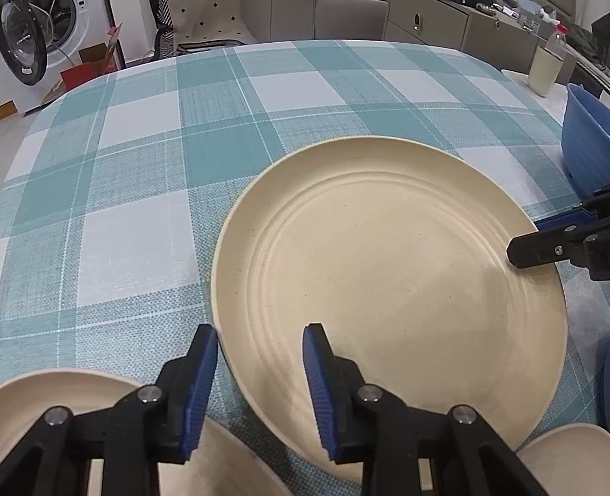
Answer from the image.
Question: how far is it pixel (435,27) to pixel (27,319)
I need it in mm.
Answer: 1112

Question: Is pixel (435,27) more than 330 millimeters from where the picture was taken?
Answer: yes

Question: farther from camera: pixel (27,319) than pixel (140,14)?
Answer: no

Question: How far does the camera sit from pixel (278,56), in mm?
Answer: 333

Question: Which of the two, pixel (182,228) or pixel (226,402), is further from the camera?
Answer: pixel (182,228)

Question: What's the z-distance of pixel (286,304) from the camera, in mm?
Answer: 154

